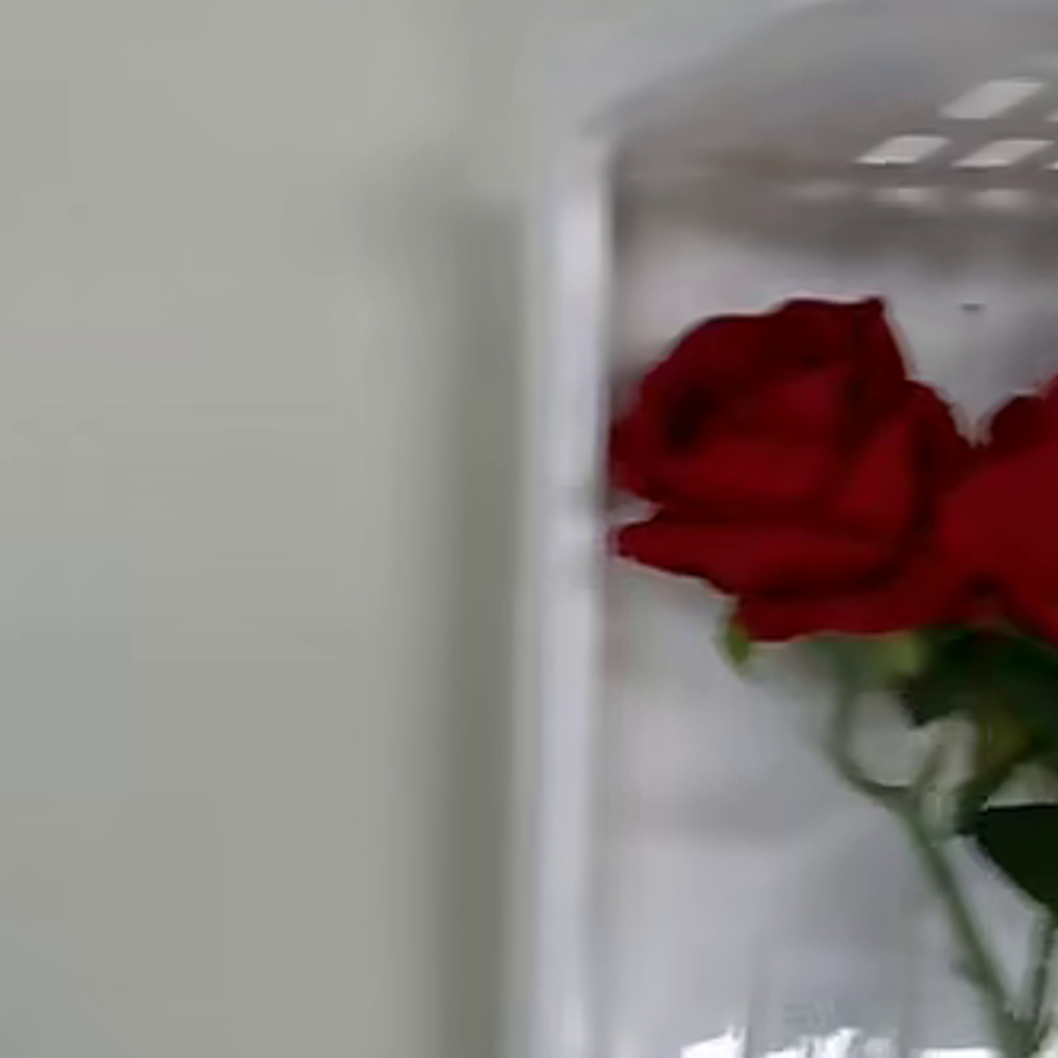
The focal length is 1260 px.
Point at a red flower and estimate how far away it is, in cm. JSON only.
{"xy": [807, 468], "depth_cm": 26.3}
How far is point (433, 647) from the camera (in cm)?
34.1
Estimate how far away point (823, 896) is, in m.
0.356
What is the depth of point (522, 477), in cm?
33.5
